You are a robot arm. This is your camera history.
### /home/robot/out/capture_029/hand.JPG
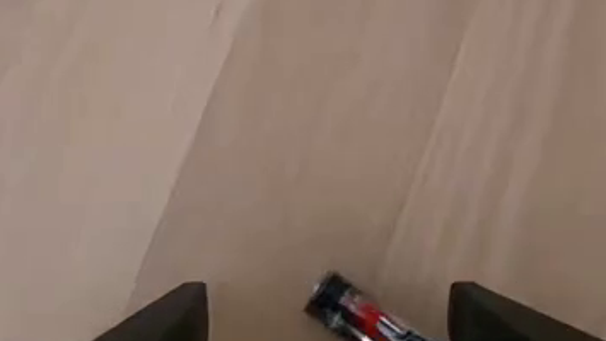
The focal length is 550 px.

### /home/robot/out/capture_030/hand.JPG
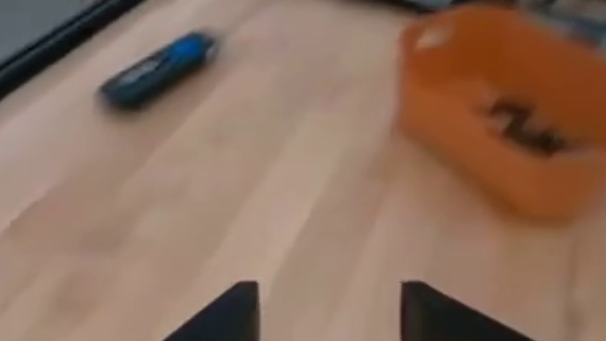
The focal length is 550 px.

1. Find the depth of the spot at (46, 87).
520 mm
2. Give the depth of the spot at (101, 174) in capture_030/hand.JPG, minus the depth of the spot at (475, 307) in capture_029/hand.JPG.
339 mm
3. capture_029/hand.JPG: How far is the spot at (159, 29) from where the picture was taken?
128 mm
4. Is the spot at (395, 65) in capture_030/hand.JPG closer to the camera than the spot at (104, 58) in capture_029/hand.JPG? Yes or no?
no
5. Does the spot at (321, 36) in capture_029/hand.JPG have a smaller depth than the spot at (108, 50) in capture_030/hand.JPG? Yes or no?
yes
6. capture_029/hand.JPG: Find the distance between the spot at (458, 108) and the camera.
124 mm
